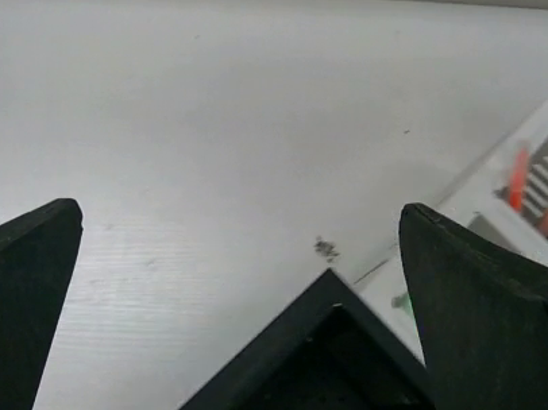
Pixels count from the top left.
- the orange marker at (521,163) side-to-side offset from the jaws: Right: 161 mm.
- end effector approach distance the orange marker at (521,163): 110 mm.
